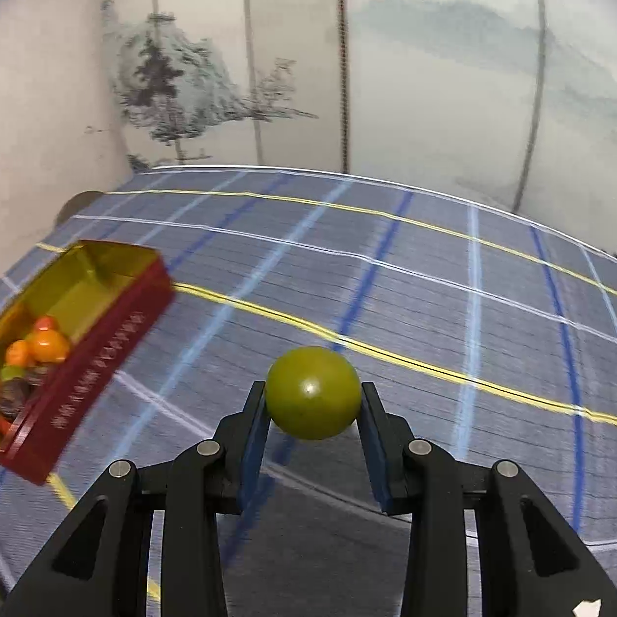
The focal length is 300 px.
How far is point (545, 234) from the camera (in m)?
0.35
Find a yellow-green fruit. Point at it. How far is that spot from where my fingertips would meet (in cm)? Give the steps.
Where the fingertips would meet: at (313, 396), depth: about 12.9 cm
Yellow-green fruit: at (313, 388), depth: about 9.8 cm
Forward = object depth - fingertip depth = 9.8 - 12.9 = -3.1 cm
Right of the fingertips: about 0.0 cm
Down from the fingertips: about -1.2 cm
Distance = sqrt(forward^2 + right^2 + down^2) = sqrt((-3.1)^2 + 0.0^2 + (-1.2)^2) = 3.3 cm
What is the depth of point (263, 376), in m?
0.21
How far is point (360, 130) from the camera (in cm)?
70.3
